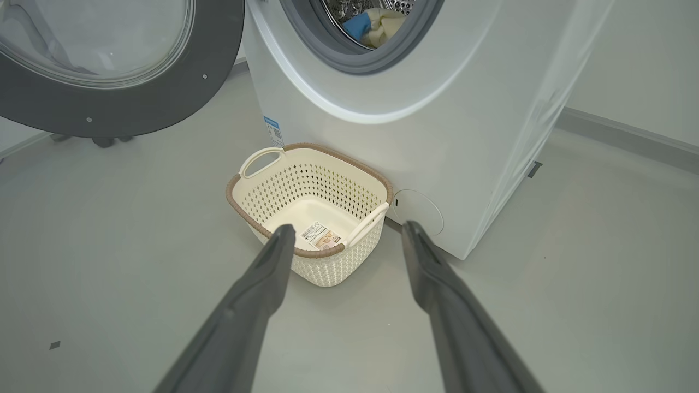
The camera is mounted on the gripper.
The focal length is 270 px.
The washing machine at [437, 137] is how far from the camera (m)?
0.384 m.

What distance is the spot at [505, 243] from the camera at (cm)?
55.6 cm.

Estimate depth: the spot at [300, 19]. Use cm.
45.8 cm.

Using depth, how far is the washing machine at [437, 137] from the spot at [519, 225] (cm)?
35.4 cm.

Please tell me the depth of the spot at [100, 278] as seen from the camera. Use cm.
53.8 cm.

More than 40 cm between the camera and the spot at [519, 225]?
Yes.

